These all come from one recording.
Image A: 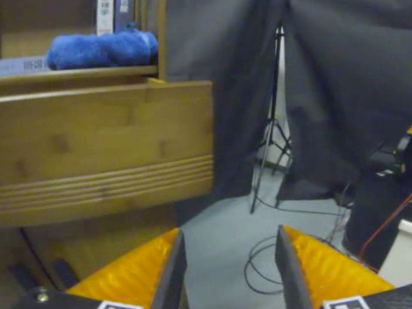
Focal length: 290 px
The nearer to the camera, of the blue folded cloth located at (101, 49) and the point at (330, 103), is the blue folded cloth located at (101, 49).
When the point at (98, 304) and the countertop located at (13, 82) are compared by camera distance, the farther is the countertop located at (13, 82).
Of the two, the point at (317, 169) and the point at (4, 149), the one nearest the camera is the point at (4, 149).
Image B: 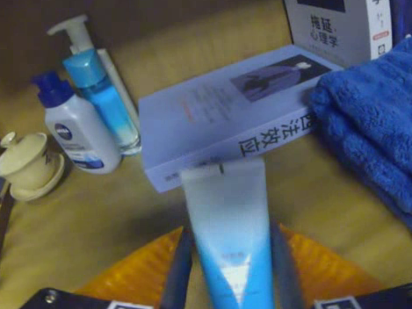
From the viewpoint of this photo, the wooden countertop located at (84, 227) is two hundred forty-eight millimetres away.
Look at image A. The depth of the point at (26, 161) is two hundred thirty-five millimetres.
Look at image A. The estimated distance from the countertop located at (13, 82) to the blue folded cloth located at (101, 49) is one hundred forty-three millimetres.
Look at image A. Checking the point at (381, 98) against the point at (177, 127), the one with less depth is the point at (177, 127).
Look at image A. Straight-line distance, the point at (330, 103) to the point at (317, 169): three hundred sixty-four millimetres.
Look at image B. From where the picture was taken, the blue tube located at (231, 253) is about one hundred twenty-eight millimetres away.
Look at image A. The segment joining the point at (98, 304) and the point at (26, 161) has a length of two hundred sixteen millimetres.
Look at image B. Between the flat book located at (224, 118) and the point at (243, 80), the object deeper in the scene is the point at (243, 80).
